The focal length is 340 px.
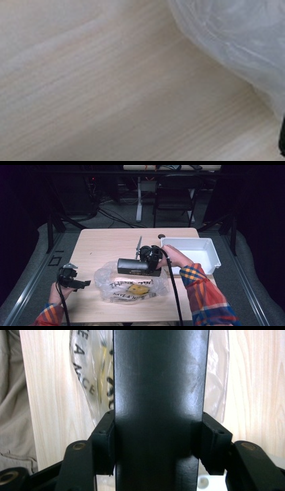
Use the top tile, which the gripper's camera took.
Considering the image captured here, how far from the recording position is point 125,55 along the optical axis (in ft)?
0.545

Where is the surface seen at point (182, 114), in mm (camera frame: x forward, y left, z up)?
(165, -18, -16)

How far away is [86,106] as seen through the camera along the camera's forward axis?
154 mm

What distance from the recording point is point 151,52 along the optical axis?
170mm

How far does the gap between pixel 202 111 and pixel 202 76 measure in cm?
1.7

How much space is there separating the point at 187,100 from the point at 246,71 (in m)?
0.034

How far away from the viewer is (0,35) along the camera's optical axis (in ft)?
0.503

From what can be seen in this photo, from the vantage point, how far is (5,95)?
14.6 cm

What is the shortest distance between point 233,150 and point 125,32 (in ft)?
0.246

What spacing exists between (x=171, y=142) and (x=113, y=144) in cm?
2.7

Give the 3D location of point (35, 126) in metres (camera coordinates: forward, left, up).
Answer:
(0.145, 0.047, -0.020)

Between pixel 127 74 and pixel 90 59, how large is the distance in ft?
0.062

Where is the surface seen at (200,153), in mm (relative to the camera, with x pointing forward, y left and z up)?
(161, -25, -33)

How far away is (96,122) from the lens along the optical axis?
15.3 cm

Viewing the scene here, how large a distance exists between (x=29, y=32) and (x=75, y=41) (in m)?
0.022

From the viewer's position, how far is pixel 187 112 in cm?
16.6

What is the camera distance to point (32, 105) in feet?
0.485

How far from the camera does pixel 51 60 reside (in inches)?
6.14
